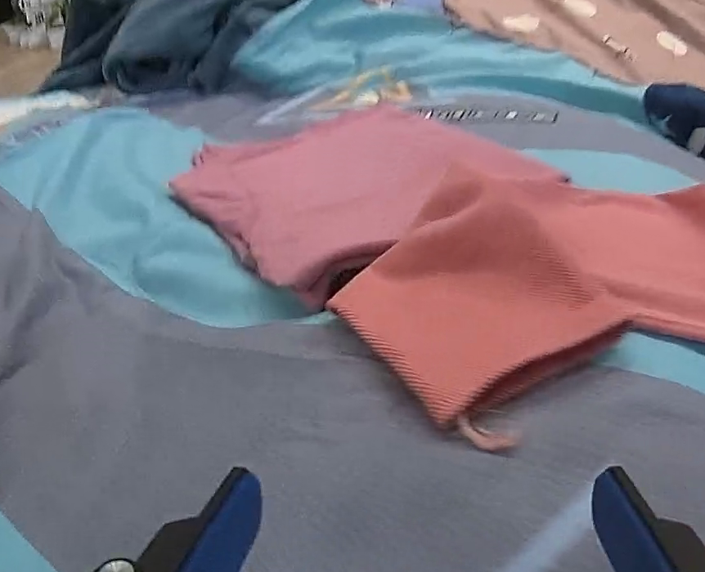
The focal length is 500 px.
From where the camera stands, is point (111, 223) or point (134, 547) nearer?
point (134, 547)

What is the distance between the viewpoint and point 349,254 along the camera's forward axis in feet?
0.892

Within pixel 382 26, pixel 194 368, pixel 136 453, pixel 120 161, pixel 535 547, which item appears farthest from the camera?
pixel 382 26

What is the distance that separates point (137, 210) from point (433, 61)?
17.45 inches

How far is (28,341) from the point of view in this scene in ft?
0.928

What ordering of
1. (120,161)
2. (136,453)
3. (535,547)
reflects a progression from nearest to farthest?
(535,547), (136,453), (120,161)

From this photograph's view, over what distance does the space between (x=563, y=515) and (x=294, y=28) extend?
2.318 ft

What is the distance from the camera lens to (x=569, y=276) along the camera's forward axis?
207 mm

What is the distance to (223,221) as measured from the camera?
36.7 cm

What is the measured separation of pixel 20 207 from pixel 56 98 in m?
0.391

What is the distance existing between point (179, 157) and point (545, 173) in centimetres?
34.3

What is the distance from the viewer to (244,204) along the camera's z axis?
0.372 m

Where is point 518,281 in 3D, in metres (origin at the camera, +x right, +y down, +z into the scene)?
(0.074, -0.003, 0.216)

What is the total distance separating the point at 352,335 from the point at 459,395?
7.1 cm

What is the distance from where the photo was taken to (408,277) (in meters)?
0.245

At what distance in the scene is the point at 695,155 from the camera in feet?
1.377

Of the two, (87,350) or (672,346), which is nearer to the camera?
(672,346)

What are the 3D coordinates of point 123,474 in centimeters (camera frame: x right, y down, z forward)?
(-11.4, 8.6, 21.4)

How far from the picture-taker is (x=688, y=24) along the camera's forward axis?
779mm

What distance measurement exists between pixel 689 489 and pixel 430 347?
0.116 meters

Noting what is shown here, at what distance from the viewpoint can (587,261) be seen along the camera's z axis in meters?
0.235

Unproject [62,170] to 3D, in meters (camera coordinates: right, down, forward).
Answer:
(-0.274, -0.113, 0.410)

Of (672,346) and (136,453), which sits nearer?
(672,346)
